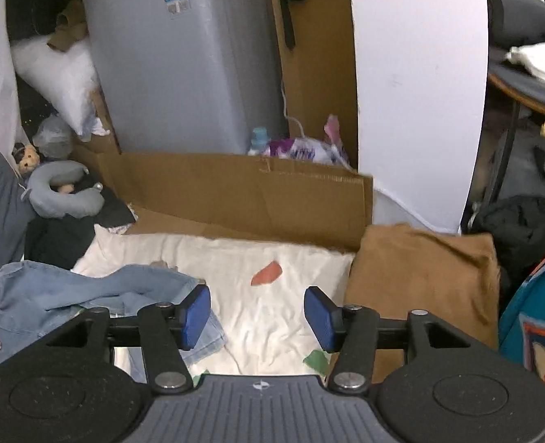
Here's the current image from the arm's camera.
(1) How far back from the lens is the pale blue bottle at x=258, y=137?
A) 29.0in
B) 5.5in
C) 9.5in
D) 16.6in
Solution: A) 29.0in
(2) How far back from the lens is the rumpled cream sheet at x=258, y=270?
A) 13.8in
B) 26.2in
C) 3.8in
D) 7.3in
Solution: B) 26.2in
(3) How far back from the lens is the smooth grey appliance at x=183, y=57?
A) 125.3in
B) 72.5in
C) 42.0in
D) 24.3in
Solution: D) 24.3in
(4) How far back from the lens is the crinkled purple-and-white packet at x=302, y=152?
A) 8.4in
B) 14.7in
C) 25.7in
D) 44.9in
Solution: C) 25.7in
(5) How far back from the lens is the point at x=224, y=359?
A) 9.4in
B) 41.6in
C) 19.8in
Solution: C) 19.8in
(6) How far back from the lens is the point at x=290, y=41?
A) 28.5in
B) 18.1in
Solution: A) 28.5in
